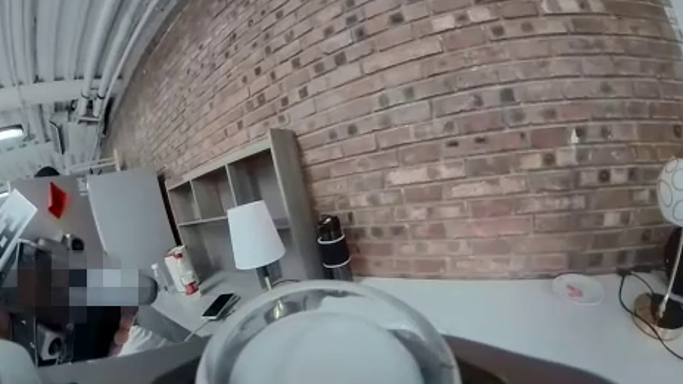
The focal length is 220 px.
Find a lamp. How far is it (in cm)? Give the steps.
Pixel: (256, 243)
Endpoints: (235, 252), (280, 240)
Size in the image = √((280 - 235)² + (252 - 240)²) = 47 px
Physical size ≈ 13.7 cm
Distance = focal length · physical size / size in the image = 220 · 13.7 / 47 = 64.1 cm
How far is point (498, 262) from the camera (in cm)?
56.1
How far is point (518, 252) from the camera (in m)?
0.522
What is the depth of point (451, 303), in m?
0.551
